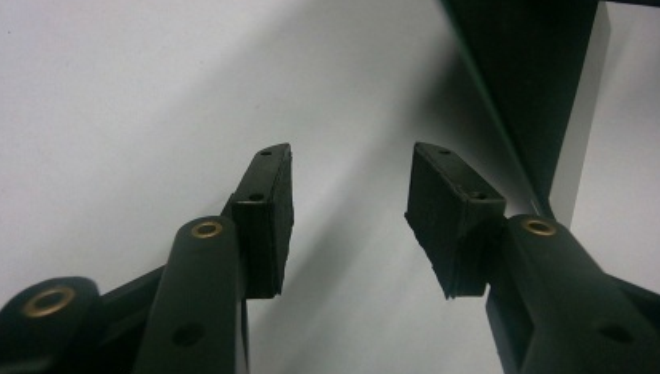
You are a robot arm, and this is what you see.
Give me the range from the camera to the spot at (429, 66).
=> About 18.5 cm
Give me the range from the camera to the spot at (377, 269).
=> About 13.2 cm
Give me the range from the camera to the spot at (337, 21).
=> About 18.8 cm
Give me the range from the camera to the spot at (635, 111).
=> About 19.5 cm
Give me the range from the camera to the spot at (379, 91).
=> About 17.1 cm
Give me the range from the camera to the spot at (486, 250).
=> About 8.0 cm
